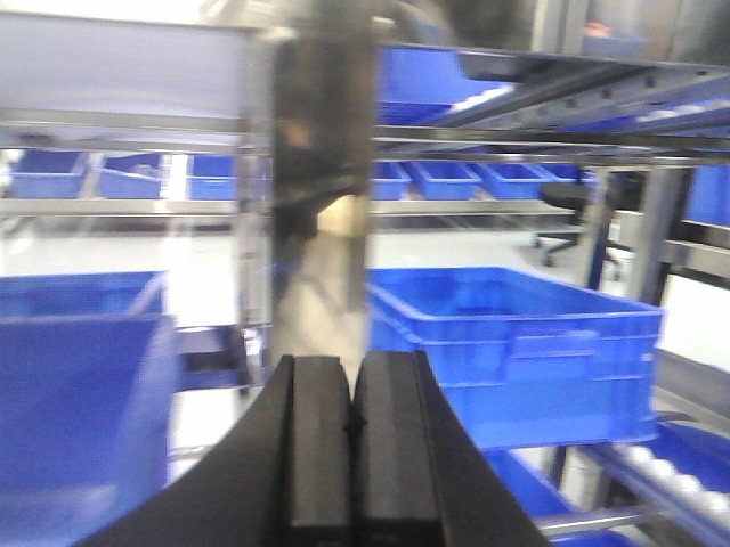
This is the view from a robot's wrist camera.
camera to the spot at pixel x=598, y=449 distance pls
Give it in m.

0.736 m

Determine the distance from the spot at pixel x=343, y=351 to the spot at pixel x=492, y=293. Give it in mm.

860 mm

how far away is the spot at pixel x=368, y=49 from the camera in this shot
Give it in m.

0.195 m

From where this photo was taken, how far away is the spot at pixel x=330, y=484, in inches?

3.1 in

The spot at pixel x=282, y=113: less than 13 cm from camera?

No

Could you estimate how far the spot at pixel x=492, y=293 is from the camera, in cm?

104.9 cm

